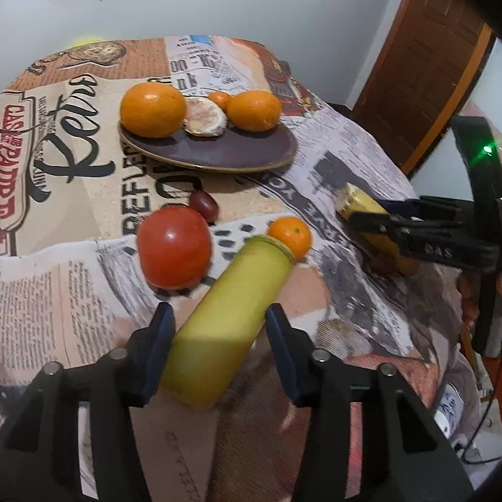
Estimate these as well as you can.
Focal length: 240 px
Which side of centre, right or left, is the only one the tomato at pixel (x=174, y=245) is absent from?
Answer: right
Turn this picture upside down. Is the tomato at pixel (x=174, y=245) then on the left or right of the smaller orange at pixel (x=290, y=231)?
Answer: right
